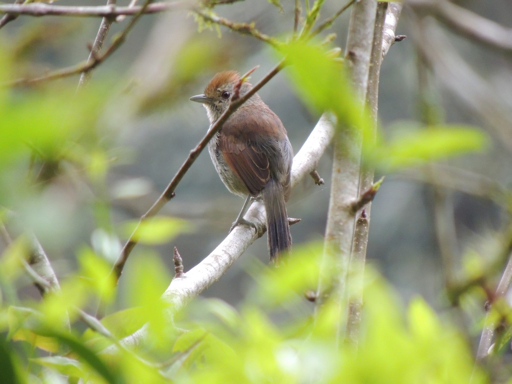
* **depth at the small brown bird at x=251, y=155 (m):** 0.565
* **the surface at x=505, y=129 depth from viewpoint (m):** 0.275
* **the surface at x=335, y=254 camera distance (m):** 0.272
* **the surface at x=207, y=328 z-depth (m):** 0.255
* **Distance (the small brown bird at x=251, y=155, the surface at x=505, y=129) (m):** 0.305
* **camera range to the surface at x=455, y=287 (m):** 0.261
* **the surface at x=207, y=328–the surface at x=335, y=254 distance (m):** 0.053
